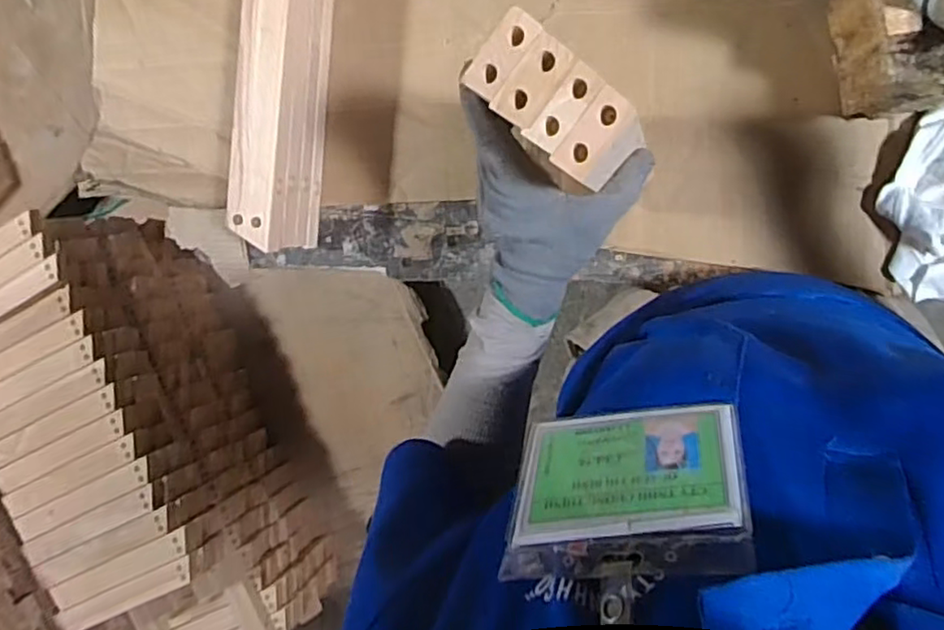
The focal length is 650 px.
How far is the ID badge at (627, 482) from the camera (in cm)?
28.0
